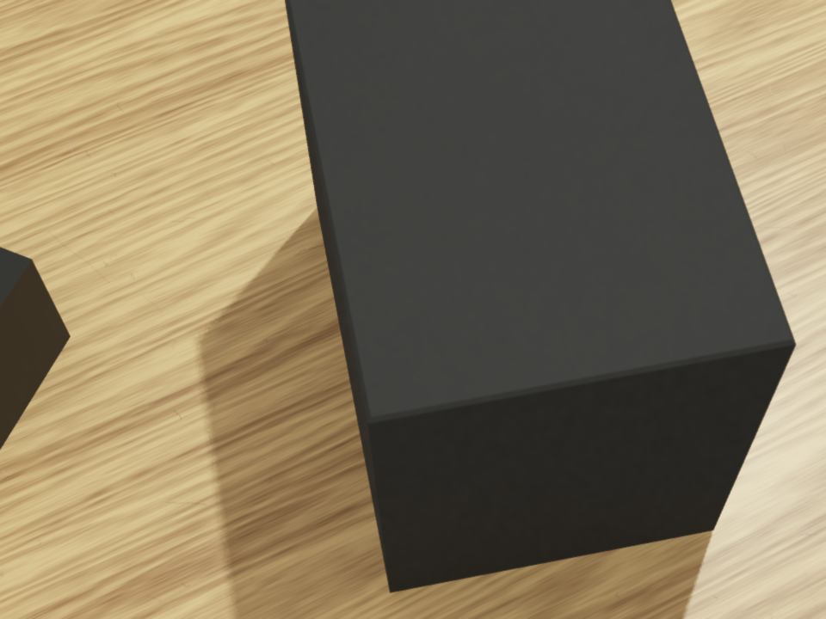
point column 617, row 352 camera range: 26 cm
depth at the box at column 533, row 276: 27 cm
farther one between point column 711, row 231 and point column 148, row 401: point column 148, row 401
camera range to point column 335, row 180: 28 cm
